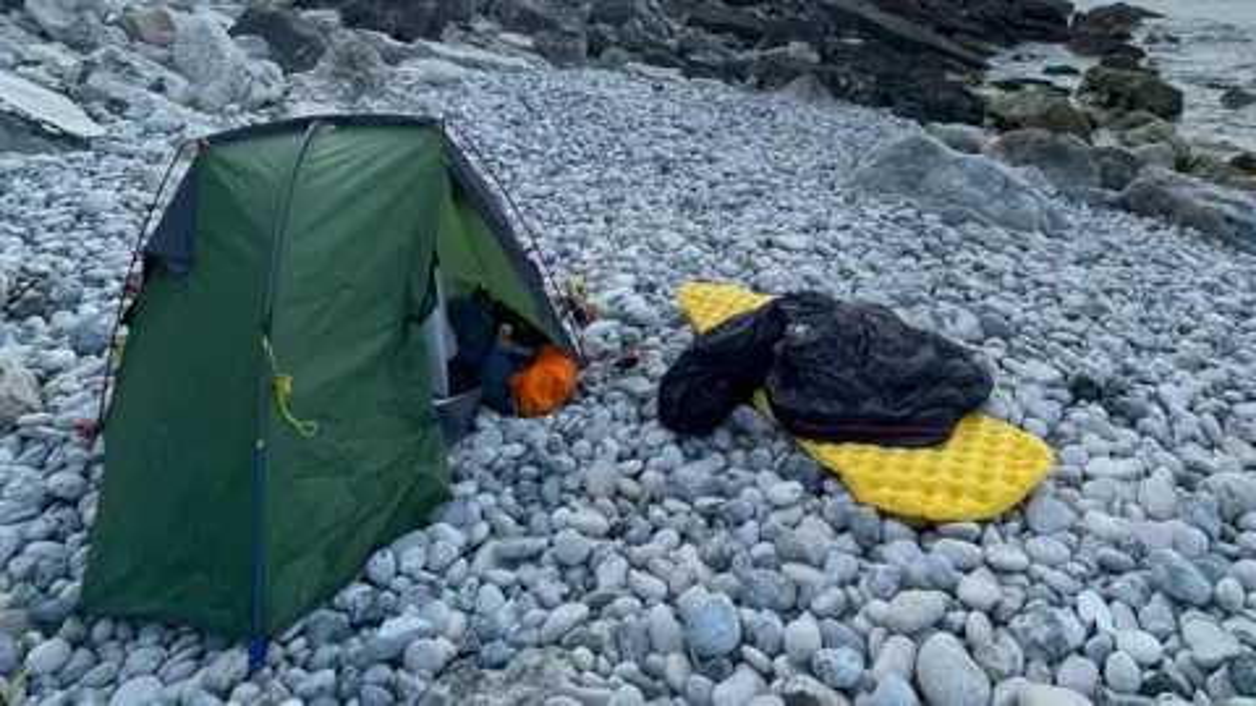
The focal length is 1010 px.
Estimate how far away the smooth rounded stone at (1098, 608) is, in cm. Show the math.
Edges: (1081, 591), (1113, 634)
True size ≈ 20.4 cm
Apparent size = √((1113 - 1081)² + (634 - 591)²) = 54 px
Depth = focal length · true size / apparent size = 1010 · 20.4 / 54 = 381.6 cm
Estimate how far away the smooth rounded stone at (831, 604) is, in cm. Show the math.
Edges: (810, 602), (848, 602)
True size ≈ 14.6 cm
Apparent size = 848 - 810 = 38 px
Depth = focal length · true size / apparent size = 1010 · 14.6 / 38 = 388.1 cm
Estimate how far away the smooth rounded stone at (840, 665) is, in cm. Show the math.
Edges: (811, 666), (864, 666)
True size ≈ 18.8 cm
Apparent size = 864 - 811 = 53 px
Depth = focal length · true size / apparent size = 1010 · 18.8 / 53 = 358.3 cm
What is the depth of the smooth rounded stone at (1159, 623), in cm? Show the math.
Edges: (1139, 621), (1176, 621)
True size ≈ 14.0 cm
Apparent size = 1176 - 1139 = 37 px
Depth = focal length · true size / apparent size = 1010 · 14.0 / 37 = 382.2 cm
